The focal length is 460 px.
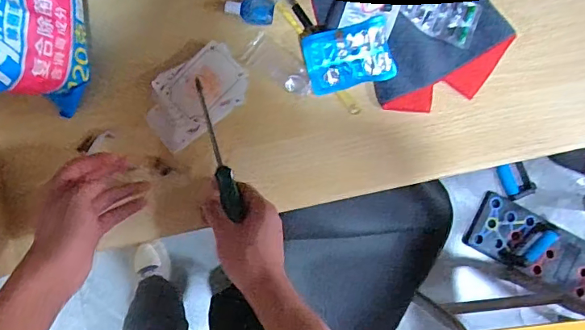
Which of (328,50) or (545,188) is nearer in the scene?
(328,50)

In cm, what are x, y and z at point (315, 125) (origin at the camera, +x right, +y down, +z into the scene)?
(2.6, -4.6, 54.4)

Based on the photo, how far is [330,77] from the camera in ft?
1.72

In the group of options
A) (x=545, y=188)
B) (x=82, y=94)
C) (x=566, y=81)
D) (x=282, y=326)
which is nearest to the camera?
(x=282, y=326)

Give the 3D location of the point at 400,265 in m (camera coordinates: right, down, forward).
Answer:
(0.278, 0.259, 1.198)

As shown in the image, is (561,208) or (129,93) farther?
(561,208)

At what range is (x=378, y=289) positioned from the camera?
1.21 m

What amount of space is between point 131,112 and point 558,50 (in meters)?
0.51

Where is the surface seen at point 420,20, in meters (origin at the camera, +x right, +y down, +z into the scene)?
(0.146, -0.165, 0.536)

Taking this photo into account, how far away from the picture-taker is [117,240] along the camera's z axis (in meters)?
0.51

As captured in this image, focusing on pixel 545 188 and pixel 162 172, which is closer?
pixel 162 172

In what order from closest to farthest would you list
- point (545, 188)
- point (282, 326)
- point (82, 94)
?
point (282, 326) → point (82, 94) → point (545, 188)

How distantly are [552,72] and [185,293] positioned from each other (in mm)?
990

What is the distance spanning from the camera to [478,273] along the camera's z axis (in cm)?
131.0

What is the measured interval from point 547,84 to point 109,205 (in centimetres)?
52.6

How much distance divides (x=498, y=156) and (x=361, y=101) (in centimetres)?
18.3

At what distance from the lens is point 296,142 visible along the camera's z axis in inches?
21.40

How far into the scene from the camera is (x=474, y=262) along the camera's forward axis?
1.30 m

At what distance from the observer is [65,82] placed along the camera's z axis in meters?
0.46

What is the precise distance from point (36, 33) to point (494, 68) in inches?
19.44

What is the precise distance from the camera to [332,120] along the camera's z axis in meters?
0.54

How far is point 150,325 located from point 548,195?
1112 millimetres

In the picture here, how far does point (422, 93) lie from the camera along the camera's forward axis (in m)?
0.55
